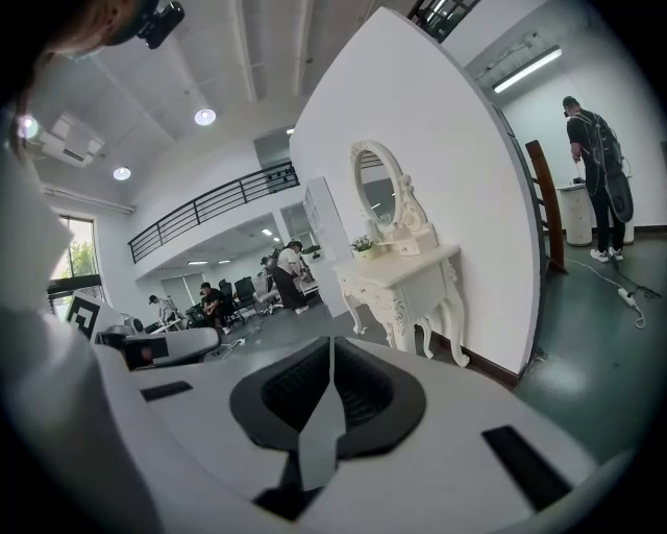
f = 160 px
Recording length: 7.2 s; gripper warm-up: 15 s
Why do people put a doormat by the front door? People use a doormat to wipe dirt off their shoes before going inside.
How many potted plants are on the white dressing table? There is one potted plant on the dressing table.
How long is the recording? 7.2 s
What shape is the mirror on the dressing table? Oval.
If you measured straight from the surface at (348,238) to the table at pixel (401,278) with a ruler, what would you get? Answer in cm. Round it. Spell it out. one hundred sixty-two centimetres
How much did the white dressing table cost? Can't tell from the photo.
